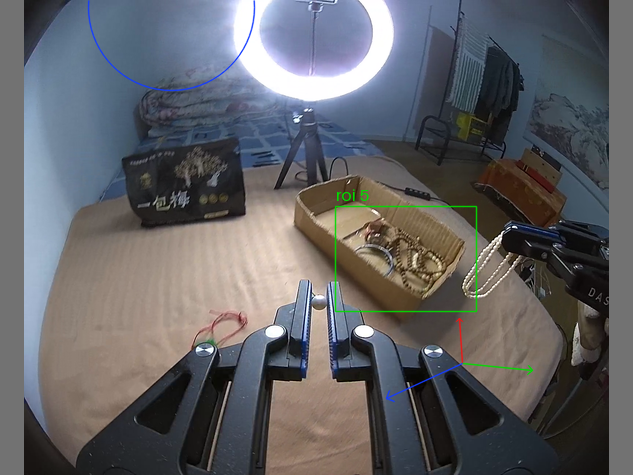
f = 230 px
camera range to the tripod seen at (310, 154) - 39.8 cm
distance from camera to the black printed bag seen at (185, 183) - 34.9 cm
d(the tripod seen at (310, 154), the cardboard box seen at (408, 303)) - 30.1 cm
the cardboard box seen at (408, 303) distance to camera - 25.0 cm
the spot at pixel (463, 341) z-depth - 24.9 cm
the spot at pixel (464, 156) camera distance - 204.8 cm
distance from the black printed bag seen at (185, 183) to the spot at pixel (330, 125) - 87.2 cm
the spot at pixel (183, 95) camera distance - 75.9 cm
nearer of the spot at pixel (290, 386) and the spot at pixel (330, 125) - the spot at pixel (290, 386)
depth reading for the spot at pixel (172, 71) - 72.0 cm
